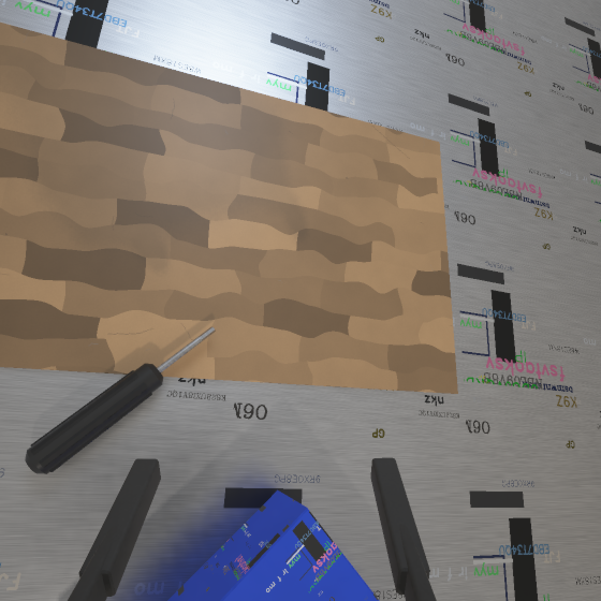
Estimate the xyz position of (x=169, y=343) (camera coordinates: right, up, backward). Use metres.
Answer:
(-0.079, -0.026, -0.249)

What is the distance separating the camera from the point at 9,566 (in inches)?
7.90

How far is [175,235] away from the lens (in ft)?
0.88

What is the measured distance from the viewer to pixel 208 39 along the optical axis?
0.32 metres

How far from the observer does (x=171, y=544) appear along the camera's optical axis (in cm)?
22.4

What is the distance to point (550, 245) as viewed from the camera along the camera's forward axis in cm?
38.0

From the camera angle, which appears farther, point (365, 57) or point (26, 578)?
point (365, 57)

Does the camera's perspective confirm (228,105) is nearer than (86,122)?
No

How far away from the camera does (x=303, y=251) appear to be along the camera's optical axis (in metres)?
0.29

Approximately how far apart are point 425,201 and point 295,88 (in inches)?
5.44

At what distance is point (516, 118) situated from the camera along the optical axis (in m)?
0.41

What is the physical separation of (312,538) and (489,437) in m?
0.17

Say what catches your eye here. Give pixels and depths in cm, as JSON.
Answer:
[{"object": "screwdriver", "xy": [100, 413], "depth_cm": 21.4}]

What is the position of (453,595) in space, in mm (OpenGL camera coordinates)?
(98, -189, -268)

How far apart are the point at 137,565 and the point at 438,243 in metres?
0.29

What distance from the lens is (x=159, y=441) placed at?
9.27 inches

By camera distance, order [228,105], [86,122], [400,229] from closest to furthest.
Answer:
[86,122] < [228,105] < [400,229]

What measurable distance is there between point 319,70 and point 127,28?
0.482ft
